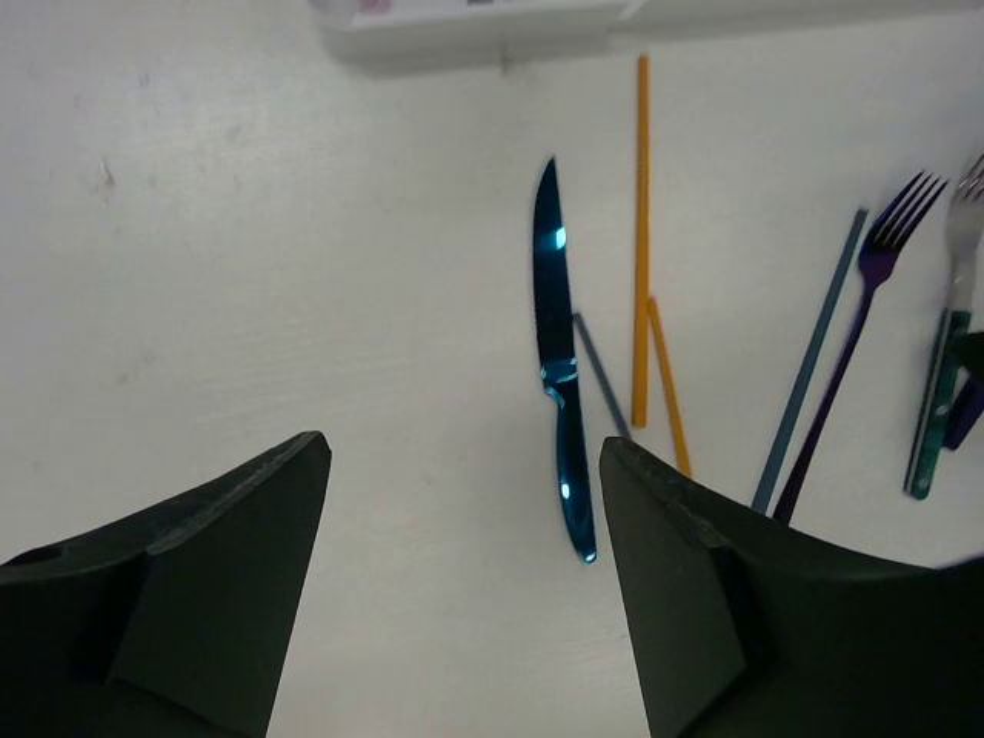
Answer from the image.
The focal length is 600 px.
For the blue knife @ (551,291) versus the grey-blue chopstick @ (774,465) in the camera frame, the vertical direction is up.
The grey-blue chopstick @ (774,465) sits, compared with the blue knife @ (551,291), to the right in the photo.
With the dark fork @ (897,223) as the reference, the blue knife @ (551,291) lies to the left in the picture.
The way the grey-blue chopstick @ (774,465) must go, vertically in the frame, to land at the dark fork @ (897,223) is up.
